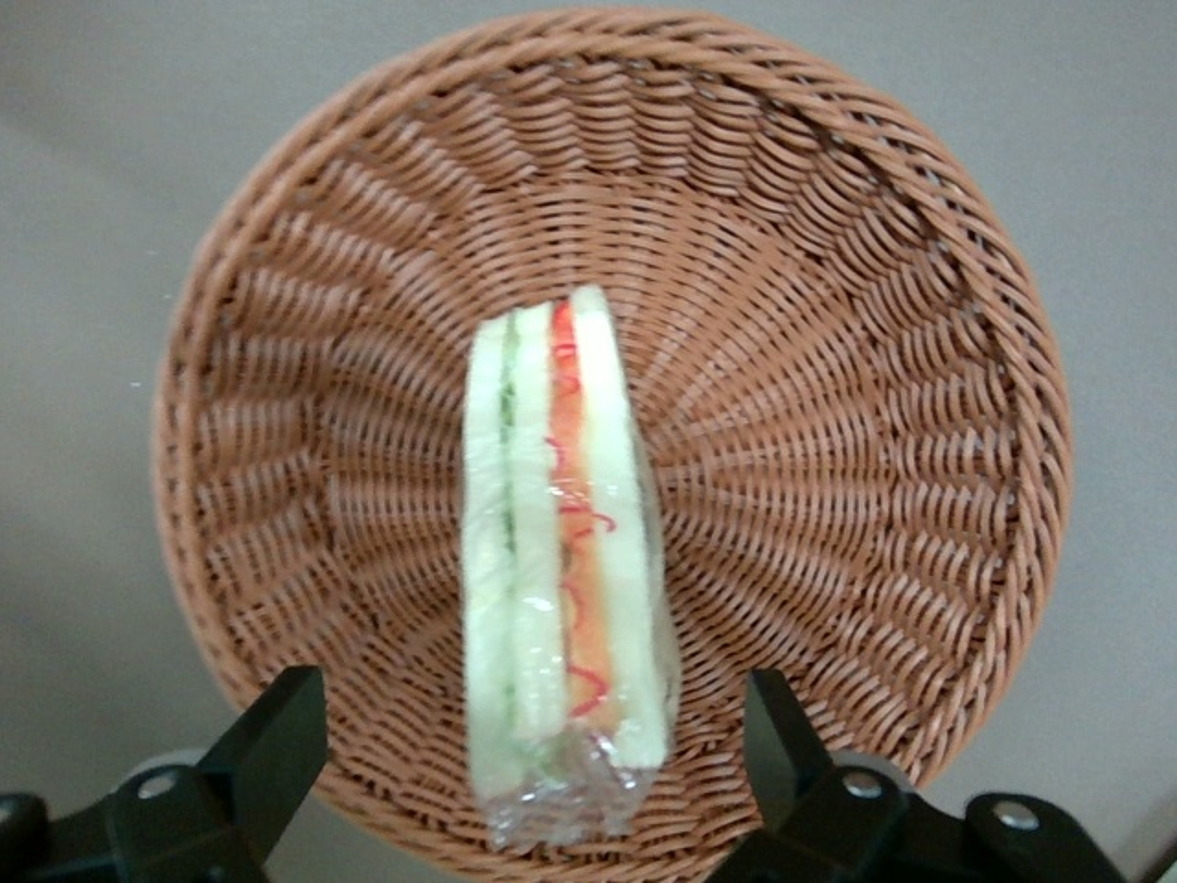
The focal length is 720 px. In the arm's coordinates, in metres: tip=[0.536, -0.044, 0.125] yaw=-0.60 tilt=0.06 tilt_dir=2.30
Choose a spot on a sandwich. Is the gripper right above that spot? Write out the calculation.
Sandwich: at (558, 573)
Going straight down, the gripper lands at: (543, 669)
Error right in the image ≈ 0.002 m
Error up in the image ≈ 0.018 m
Image right, in the arm's axes = (cos(yaw), sin(yaw)) = (cos(-0.60), sin(-0.60)) = (0.825, -0.565)
Image up, in the arm's axes = (-sin(yaw), cos(yaw)) = (0.565, 0.825)
Move = error right × image right + error up × image up = 0.002 × (0.825, -0.565) + 0.018 × (0.565, 0.825) = (0.012, 0.014) m
New position = tip + move = (0.536, -0.044) + (0.012, 0.014) = (0.548, -0.030) m
Distance to move = √(0.012² + 0.014²) = 0.018 m
Lined up (within 0.02 m)? 0.018 < 0.02, so yes
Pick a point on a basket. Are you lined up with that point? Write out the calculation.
Basket: at (883, 276)
Going straight down, the gripper lands at: (543, 669)
Error right in the image ≈ 0.105 m
Error up in the image ≈ 0.097 m
Image right, in the arm's axes = (cos(yaw), sin(yaw)) = (cos(-0.60), sin(-0.60)) = (0.825, -0.565)
Image up, in the arm's axes = (-sin(yaw), cos(yaw)) = (0.565, 0.825)
Move = error right × image right + error up × image up = 0.105 × (0.825, -0.565) + 0.097 × (0.565, 0.825) = (0.141, 0.021) m
New position = tip + move = (0.536, -0.044) + (0.141, 0.021) = (0.677, -0.023) m
Distance to move = √(0.141² + 0.021²) = 0.143 m
Lined up (within 0.02 m)? 0.143 ≥ 0.02, so no
